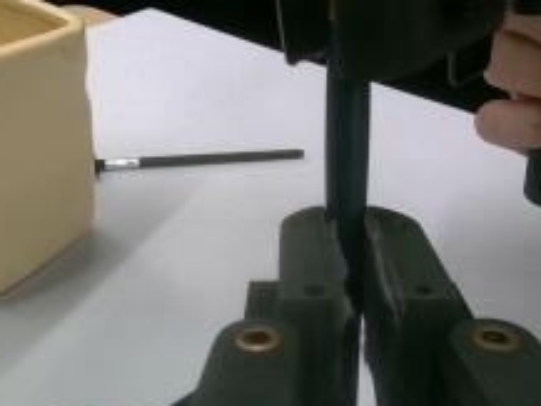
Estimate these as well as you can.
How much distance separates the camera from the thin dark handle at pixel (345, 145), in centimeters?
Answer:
8.4 centimeters or so.
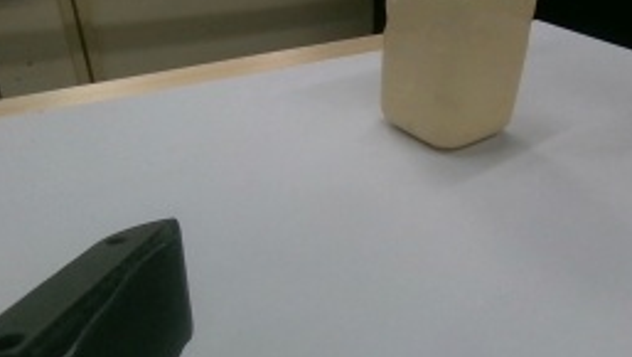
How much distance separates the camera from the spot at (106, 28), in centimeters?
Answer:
146.4 centimeters or so.
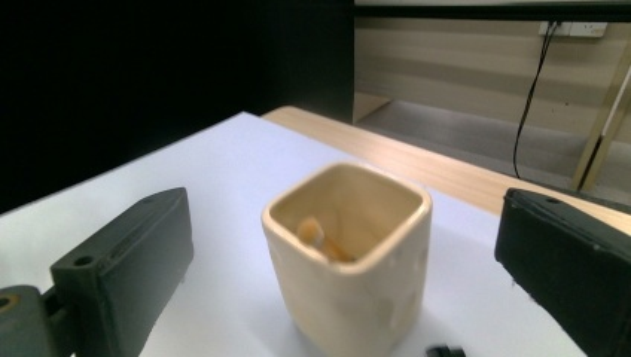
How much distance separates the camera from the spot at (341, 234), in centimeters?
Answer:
26.3 centimeters or so.
